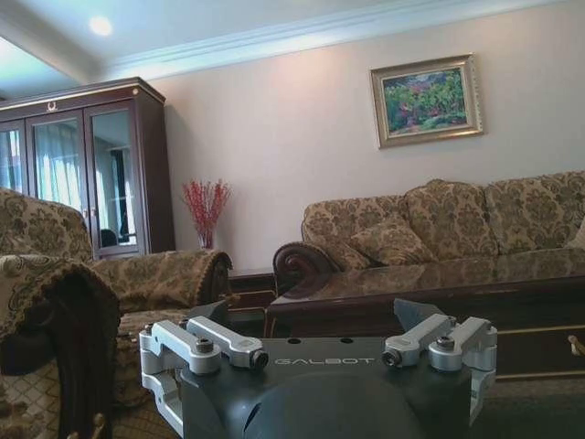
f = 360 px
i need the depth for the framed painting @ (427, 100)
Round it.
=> 290 cm
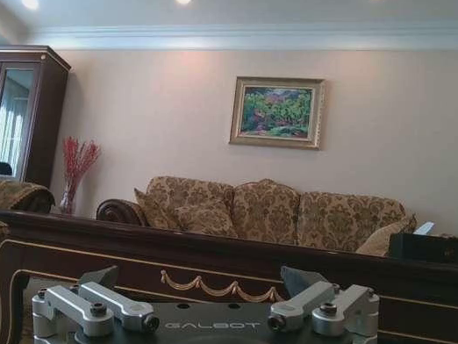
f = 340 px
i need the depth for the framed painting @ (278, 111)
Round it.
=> 320 cm
